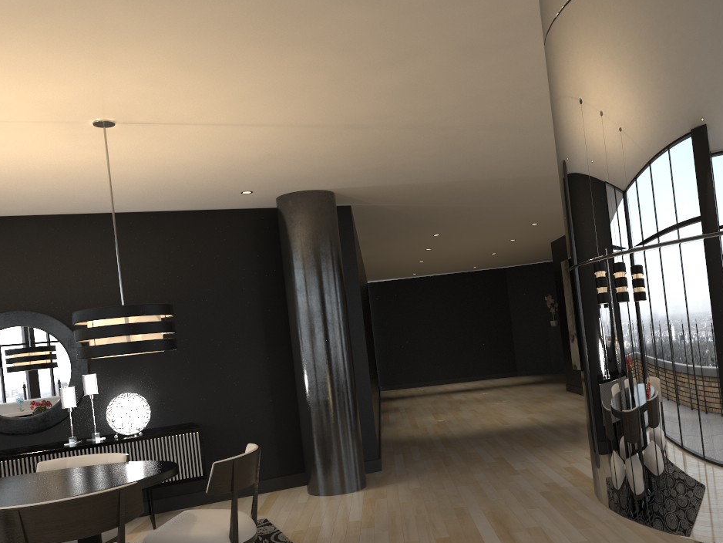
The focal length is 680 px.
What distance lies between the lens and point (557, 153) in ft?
5.84

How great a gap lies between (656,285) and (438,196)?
5.79 m

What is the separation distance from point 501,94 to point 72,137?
8.44ft

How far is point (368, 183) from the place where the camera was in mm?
6197

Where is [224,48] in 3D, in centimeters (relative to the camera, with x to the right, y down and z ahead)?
(-62, -100, 319)

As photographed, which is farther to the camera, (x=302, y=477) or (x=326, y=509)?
(x=302, y=477)

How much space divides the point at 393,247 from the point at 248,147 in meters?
6.19

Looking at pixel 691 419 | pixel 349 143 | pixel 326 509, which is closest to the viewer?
pixel 691 419

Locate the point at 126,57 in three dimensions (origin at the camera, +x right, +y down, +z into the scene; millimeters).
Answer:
(-1055, -957, 3175)

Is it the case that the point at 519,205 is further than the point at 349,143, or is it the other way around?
the point at 519,205

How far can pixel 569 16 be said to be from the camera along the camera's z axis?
160 cm

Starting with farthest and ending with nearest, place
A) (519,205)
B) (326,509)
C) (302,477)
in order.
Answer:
(519,205)
(302,477)
(326,509)

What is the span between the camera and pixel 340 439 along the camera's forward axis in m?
5.98

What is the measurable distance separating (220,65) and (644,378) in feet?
8.63

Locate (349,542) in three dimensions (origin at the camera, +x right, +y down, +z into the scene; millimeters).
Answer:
(-82, 1831, 4471)

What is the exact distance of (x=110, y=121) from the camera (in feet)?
12.9

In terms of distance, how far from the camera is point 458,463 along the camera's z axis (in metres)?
6.75

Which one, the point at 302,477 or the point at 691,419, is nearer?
the point at 691,419

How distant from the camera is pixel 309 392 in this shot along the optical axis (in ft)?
19.8

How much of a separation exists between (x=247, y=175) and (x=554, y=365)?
40.9 feet

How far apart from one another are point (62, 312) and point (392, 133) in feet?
10.9

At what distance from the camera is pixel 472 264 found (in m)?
15.1

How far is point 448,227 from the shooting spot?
929 centimetres
